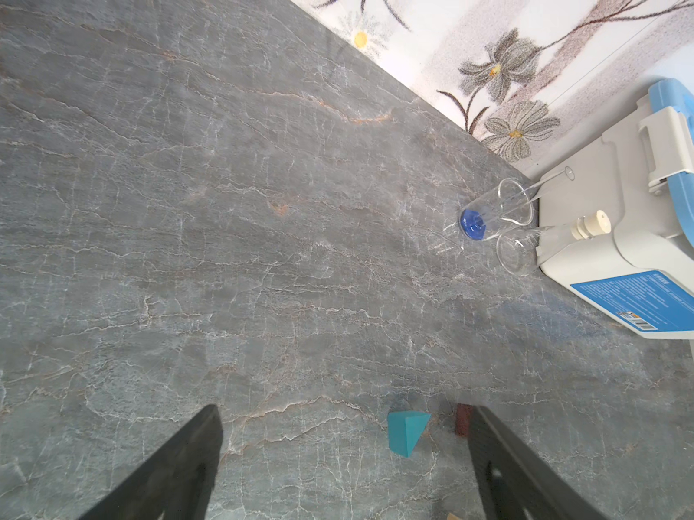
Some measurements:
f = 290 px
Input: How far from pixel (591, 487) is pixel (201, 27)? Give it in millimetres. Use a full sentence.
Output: The real-world distance between pixel (201, 27) and pixel (591, 487) is approximately 683 millimetres.
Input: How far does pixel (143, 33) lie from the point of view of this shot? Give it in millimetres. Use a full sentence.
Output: The estimated depth of pixel (143, 33) from the camera is 277 millimetres.
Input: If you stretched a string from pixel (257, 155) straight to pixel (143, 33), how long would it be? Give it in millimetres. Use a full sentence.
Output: The estimated distance from pixel (143, 33) to pixel (257, 155) is 152 millimetres.
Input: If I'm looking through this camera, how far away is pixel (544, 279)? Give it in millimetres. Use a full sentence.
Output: Seen from the camera, pixel (544, 279) lies at a depth of 446 millimetres.
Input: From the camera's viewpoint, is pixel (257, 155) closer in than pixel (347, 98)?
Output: yep
